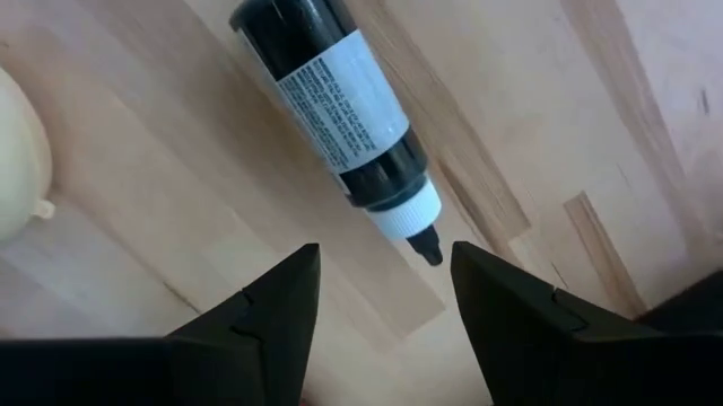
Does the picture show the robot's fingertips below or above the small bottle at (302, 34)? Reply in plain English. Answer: In the picture, the robot's fingertips are below the small bottle at (302, 34).
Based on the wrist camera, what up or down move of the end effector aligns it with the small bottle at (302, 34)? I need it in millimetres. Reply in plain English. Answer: Just 63mm up.
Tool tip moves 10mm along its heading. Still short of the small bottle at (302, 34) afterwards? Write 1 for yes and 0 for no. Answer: 1
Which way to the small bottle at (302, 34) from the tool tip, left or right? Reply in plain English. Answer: My answer: left.
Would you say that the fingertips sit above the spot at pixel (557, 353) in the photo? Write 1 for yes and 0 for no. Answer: 1.
